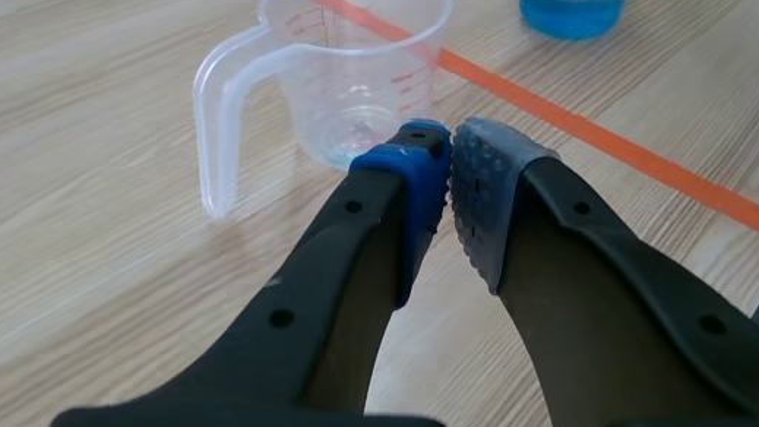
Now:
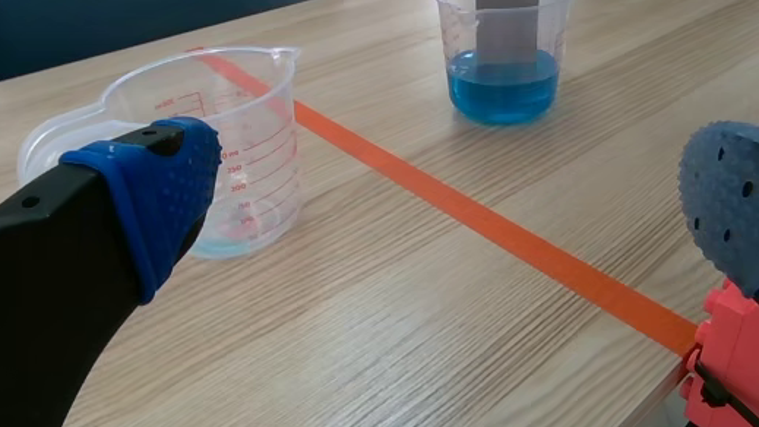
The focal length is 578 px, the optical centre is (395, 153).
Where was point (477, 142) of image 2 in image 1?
[556, 56]
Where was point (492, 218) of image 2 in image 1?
[597, 131]
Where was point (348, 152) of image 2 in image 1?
[438, 64]
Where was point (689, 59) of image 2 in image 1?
out of view
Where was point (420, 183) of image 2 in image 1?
[519, 96]
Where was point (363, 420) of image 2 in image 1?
hidden
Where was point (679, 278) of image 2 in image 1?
out of view
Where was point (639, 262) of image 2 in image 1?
[734, 170]
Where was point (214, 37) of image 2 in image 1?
out of view
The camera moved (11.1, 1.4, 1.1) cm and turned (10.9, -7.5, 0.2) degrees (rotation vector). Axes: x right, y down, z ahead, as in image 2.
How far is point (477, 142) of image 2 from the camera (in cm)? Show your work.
In image 1: (556, 56)
Lens distortion: small
Corrected for the turn = (556, 56) rotated by (-10.9, 7.5, -0.2) degrees = (638, 164)
Disparity in x = 638 - 477 = 161 px
Pixels from centre = 638 - 395 = 243 px
Depth = (focal length * move right - pixels from centre * move ahead) / disparity = (578 * 11.1 - 243 * 1.1) / 161 = (6415.8 - 267.3) / 161 = 6148.5 / 161 = 38.2 cm
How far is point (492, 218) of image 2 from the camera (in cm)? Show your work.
In image 1: (597, 131)
Lens distortion: small
Corrected for the turn = (597, 131) rotated by (-10.9, 7.5, -0.2) degrees = (690, 243)
Disparity in x = 690 - 492 = 198 px
Pixels from centre = 690 - 395 = 295 px
Depth = (focal length * move right - pixels from centre * move ahead) / disparity = (578 * 11.1 - 295 * 1.1) / 198 = (6415.8 - 324.5) / 198 = 6091.3 / 198 = 30.8 cm
